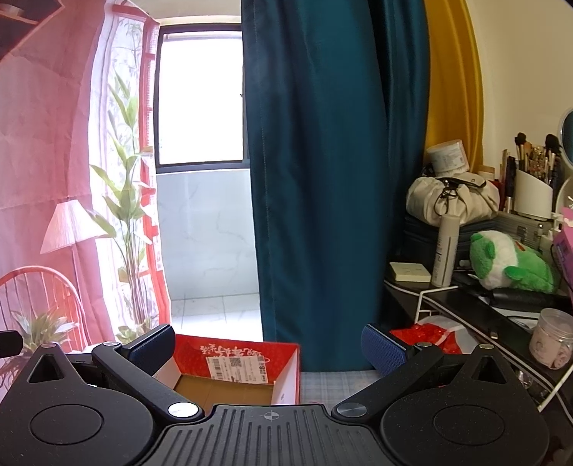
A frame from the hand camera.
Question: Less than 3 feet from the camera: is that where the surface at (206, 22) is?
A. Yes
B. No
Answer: B

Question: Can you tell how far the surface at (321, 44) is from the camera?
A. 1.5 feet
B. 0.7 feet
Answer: A

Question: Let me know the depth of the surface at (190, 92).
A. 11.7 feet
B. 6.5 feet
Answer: B

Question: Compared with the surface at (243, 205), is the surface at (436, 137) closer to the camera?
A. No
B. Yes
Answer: B

